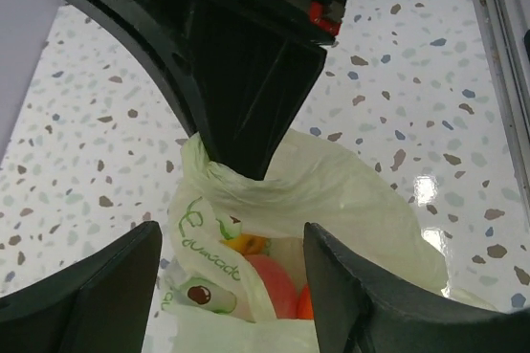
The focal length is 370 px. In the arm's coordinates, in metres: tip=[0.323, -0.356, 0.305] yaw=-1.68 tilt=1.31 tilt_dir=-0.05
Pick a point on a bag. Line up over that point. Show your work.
Bag: pixel (232, 349)
Spot straight below the gripper: (294, 300)
Gap right in the picture ≈ -0.042 m
Gap up in the picture ≈ -0.043 m
Picture right, in the arm's axes = (cos(yaw), sin(yaw)) = (cos(-1.68), sin(-1.68)) = (-0.109, -0.994)
Picture up, in the arm's axes = (-sin(yaw), cos(yaw)) = (0.994, -0.109)
Move = gap right × picture right + gap up × picture up = -0.042 × (-0.109, -0.994) + (-0.043) × (0.994, -0.109) = (-0.038, 0.046) m
Goal = tip + move = (0.323, -0.356) + (-0.038, 0.046) = (0.285, -0.310) m
Length of the move = √((-0.038)² + 0.046²) = 0.060 m
Already lined up (within 0.02 m)? 0.060 ≥ 0.02, so no
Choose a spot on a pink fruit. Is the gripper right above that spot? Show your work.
Pink fruit: pixel (277, 282)
Spot straight below the gripper: (294, 300)
Gap right in the picture ≈ -0.014 m
Gap up in the picture ≈ 0.014 m
Picture right, in the arm's axes = (cos(yaw), sin(yaw)) = (cos(-1.68), sin(-1.68)) = (-0.109, -0.994)
Picture up, in the arm's axes = (-sin(yaw), cos(yaw)) = (0.994, -0.109)
Move = gap right × picture right + gap up × picture up = -0.014 × (-0.109, -0.994) + 0.014 × (0.994, -0.109) = (0.015, 0.012) m
Goal = tip + move = (0.323, -0.356) + (0.015, 0.012) = (0.338, -0.344) m
Length of the move = √(0.015² + 0.012²) = 0.019 m
Lined up (within 0.02 m)? 0.019 < 0.02, so yes
